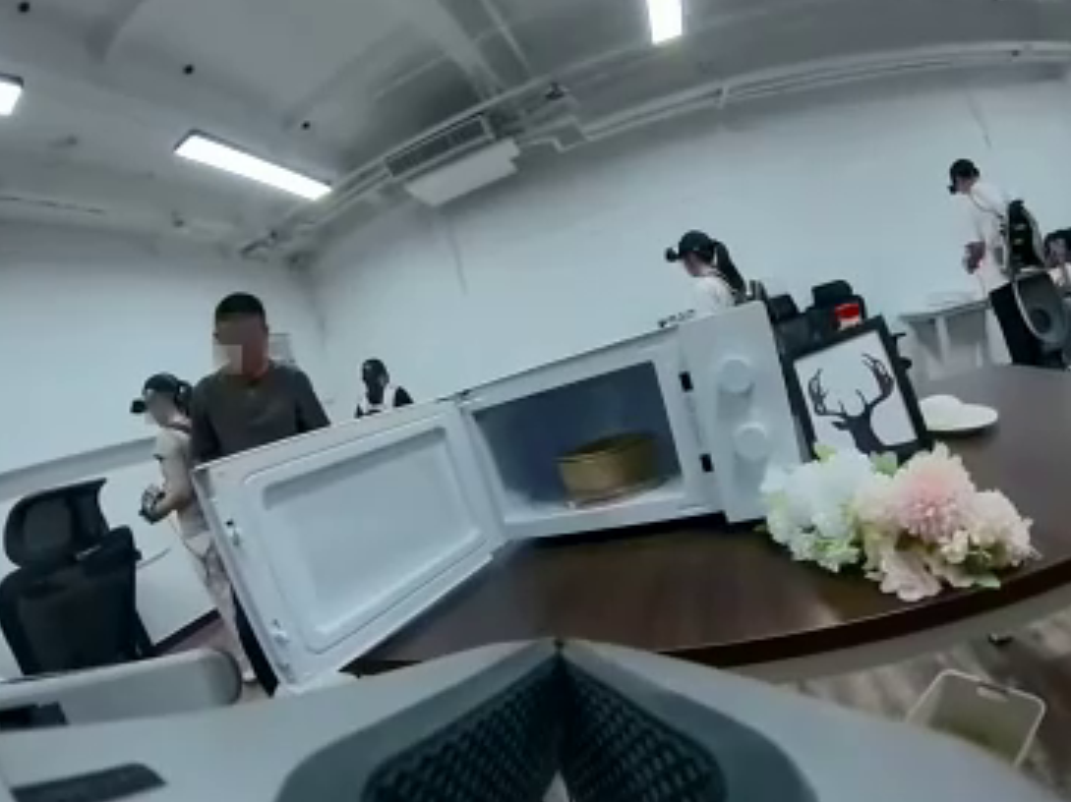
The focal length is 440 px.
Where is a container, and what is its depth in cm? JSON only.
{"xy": [603, 467], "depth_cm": 65.7}
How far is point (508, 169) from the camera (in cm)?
371.9
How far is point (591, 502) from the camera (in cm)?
64.9
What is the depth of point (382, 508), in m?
0.505
